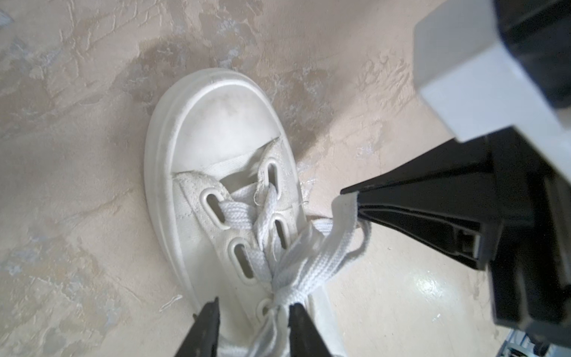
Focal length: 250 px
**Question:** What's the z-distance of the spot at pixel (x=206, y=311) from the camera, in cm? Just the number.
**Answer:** 8

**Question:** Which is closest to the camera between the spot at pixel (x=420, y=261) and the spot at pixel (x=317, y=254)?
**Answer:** spot at pixel (x=317, y=254)

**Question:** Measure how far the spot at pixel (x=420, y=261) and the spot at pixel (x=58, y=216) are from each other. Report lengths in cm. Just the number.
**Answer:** 34

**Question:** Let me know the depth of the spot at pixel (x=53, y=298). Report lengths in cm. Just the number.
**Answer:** 14

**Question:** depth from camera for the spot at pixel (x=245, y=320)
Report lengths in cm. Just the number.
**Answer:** 13

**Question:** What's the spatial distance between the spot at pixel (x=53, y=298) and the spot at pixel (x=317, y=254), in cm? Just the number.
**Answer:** 16

